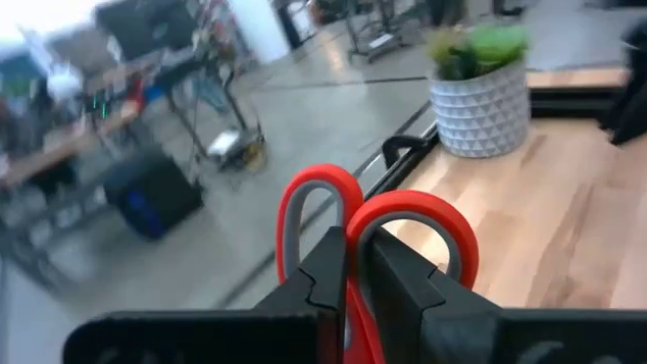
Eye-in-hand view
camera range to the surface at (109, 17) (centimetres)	232
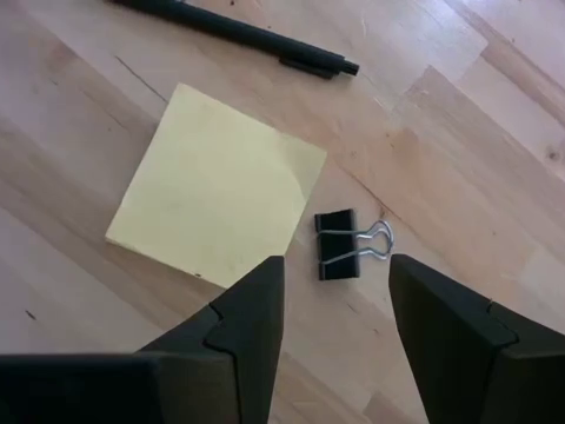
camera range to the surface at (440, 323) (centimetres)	8
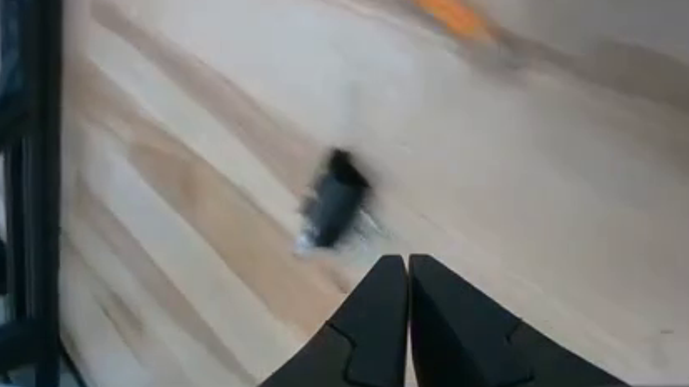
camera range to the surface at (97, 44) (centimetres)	34
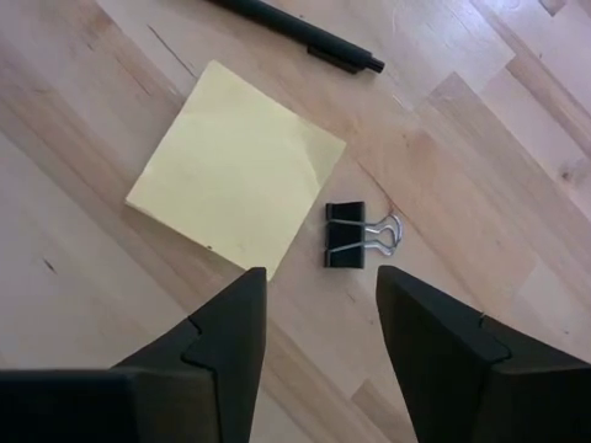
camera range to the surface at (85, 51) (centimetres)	19
